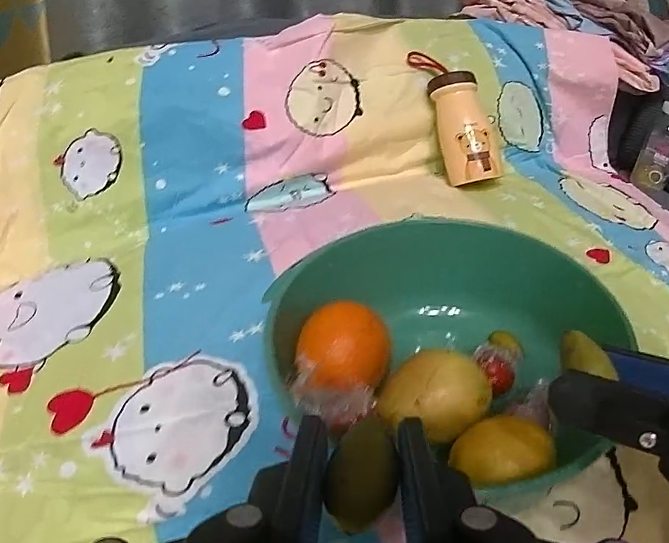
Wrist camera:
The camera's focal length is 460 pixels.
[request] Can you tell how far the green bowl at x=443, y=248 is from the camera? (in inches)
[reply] The green bowl at x=443, y=248 appears at a camera distance of 12.4 in.
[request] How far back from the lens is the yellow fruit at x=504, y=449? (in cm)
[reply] The yellow fruit at x=504, y=449 is at a depth of 19.5 cm.
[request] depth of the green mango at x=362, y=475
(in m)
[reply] The green mango at x=362, y=475 sits 0.100 m from the camera.
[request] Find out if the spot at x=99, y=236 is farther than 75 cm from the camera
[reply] No.
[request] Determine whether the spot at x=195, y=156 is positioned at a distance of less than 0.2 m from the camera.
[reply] No.
